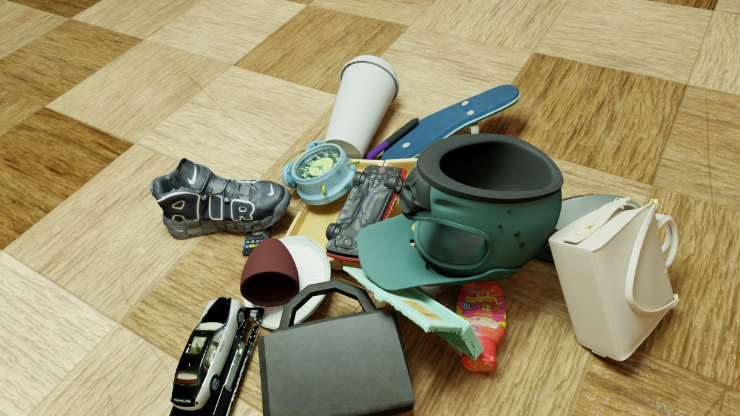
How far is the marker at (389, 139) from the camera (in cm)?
105.3
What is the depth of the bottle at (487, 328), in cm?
76.8
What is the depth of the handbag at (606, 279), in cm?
73.5
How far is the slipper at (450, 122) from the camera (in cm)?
104.2
